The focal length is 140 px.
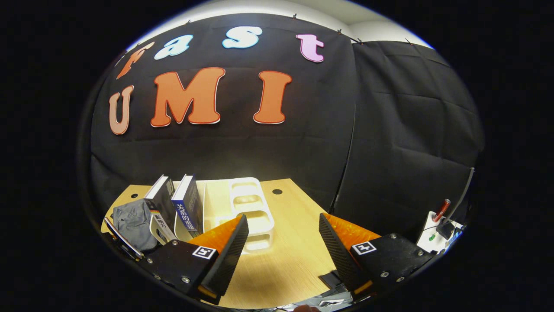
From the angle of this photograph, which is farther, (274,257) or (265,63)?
(265,63)

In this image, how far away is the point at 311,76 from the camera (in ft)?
1.938

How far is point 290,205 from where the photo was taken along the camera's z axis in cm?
60.7

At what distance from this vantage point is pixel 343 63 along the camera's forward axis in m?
0.584

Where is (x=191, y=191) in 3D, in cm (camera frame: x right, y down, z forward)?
(-23.5, 9.8, 31.4)

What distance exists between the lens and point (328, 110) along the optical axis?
27.95 inches

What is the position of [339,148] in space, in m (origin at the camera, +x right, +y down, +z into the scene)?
(0.413, -0.080, 0.852)

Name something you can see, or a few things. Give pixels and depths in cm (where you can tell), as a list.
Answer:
- grey book (160, 203)
- bookshelf (251, 208): 36.7 cm
- schoolbag (131, 223)

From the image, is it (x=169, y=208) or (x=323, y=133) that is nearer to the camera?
(x=169, y=208)

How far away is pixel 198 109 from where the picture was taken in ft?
1.632

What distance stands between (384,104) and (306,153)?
60.0 centimetres

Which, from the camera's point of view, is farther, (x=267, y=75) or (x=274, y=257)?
(x=267, y=75)

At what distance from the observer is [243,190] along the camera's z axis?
438mm

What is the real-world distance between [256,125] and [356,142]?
1.993 feet

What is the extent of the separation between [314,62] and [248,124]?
53.0 centimetres

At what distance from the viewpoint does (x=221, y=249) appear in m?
0.072

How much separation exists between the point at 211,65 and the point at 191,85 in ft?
0.437

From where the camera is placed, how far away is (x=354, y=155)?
0.778 meters
